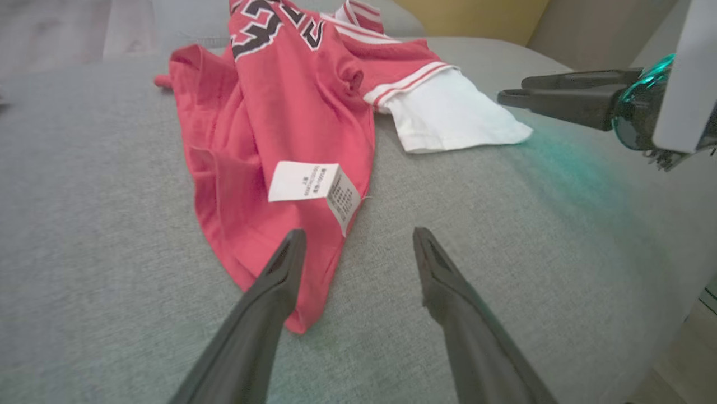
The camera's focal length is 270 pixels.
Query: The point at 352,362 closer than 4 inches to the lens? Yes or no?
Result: no
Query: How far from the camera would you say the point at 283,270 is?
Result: Around 84 millimeters.
